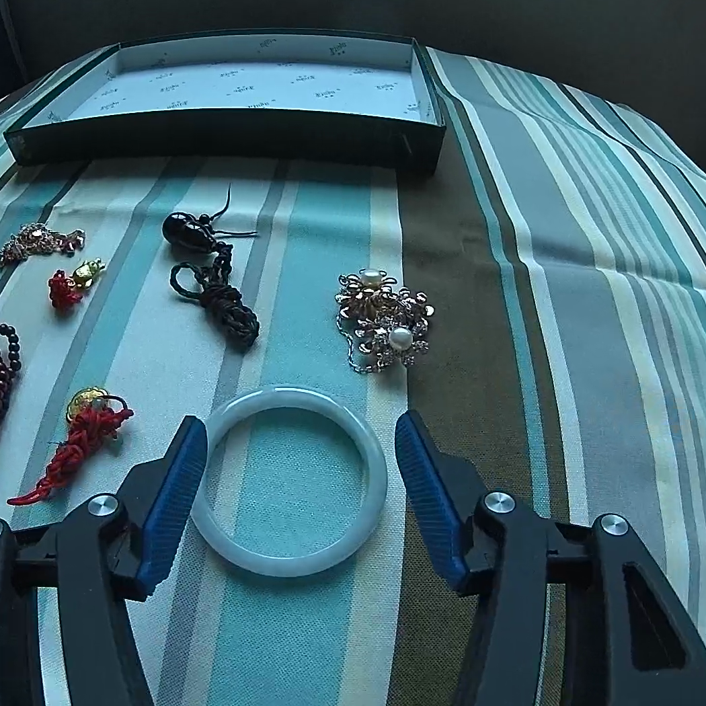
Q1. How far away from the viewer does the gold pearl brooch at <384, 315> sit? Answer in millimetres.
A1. 170mm

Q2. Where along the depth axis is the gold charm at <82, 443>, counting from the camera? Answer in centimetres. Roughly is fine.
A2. 14cm

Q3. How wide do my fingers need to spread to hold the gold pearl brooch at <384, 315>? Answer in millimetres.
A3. 42mm

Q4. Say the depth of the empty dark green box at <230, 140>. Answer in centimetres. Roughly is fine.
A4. 24cm

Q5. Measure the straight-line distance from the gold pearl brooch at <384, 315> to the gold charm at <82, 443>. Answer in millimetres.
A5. 132mm

